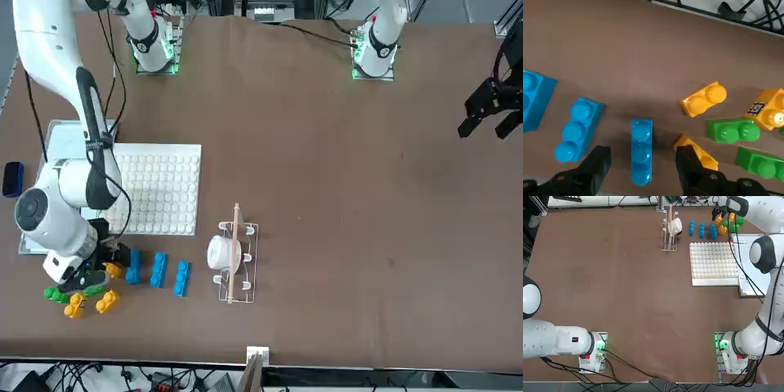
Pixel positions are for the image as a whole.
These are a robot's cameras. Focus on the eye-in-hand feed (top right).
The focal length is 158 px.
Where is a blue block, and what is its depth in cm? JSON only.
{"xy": [641, 152], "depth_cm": 21.6}
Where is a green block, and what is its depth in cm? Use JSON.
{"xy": [733, 131], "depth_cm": 22.5}
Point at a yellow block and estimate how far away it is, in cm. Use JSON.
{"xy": [704, 99], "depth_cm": 22.5}
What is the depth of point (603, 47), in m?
0.28
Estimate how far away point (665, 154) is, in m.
0.28
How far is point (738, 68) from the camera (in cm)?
28.2
